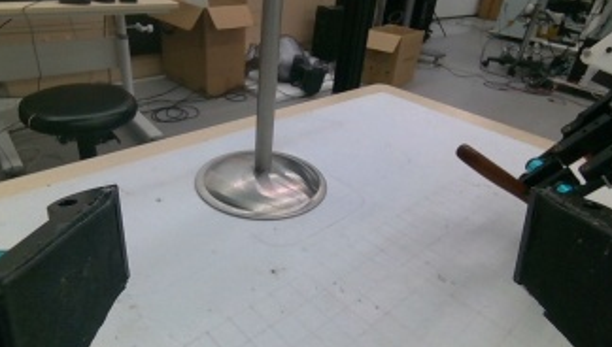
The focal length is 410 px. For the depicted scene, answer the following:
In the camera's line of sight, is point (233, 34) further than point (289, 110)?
Yes

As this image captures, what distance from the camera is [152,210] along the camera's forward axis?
408mm

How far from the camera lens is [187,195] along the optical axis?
0.44 meters

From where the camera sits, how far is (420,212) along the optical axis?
455mm

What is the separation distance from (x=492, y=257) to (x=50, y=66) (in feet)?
6.50

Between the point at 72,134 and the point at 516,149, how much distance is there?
1.05 metres

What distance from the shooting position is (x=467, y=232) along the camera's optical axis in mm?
429

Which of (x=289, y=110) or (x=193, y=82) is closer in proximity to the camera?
(x=289, y=110)

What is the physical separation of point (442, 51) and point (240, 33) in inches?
93.59

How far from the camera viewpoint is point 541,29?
388.4 cm

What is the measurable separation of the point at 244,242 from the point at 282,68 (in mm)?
2395

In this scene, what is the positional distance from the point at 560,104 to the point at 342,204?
3137 millimetres

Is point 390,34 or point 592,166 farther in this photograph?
point 390,34

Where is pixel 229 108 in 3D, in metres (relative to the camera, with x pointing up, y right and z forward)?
(0.378, -0.447, 2.370)

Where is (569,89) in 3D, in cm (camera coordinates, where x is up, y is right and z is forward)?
(64.4, 201.8, 327.7)

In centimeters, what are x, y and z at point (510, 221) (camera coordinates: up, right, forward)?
(-5.2, 22.1, 45.6)

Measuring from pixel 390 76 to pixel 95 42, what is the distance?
73.44 inches

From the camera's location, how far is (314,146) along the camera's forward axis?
57.3 cm

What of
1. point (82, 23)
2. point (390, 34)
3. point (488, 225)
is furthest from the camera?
point (390, 34)

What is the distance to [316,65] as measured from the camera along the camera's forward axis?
262.2 cm

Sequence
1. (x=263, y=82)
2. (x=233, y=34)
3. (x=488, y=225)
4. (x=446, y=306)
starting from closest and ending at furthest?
(x=446, y=306), (x=263, y=82), (x=488, y=225), (x=233, y=34)

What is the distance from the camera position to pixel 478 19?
17.896 feet

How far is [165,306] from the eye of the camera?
305mm
